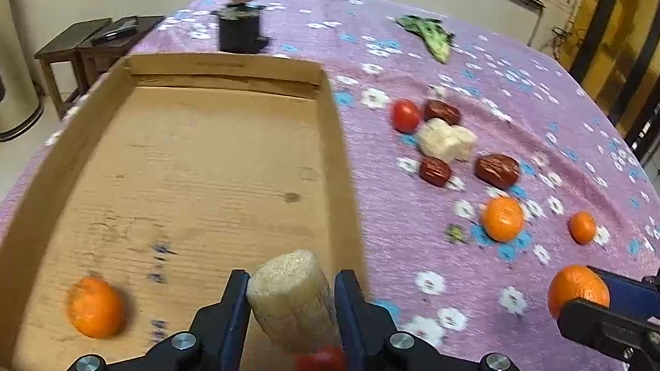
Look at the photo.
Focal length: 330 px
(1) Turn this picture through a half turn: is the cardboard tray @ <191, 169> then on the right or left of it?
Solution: Right.
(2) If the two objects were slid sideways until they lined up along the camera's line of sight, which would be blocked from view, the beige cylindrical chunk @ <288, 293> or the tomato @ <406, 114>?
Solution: The tomato.
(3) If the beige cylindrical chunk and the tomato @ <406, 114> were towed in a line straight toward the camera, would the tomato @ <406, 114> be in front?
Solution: No.
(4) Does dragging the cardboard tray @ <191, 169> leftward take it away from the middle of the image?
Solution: Yes.
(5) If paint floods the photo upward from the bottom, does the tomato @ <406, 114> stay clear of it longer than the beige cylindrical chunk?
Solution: Yes.
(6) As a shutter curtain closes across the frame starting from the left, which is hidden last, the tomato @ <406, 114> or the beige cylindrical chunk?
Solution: The tomato.
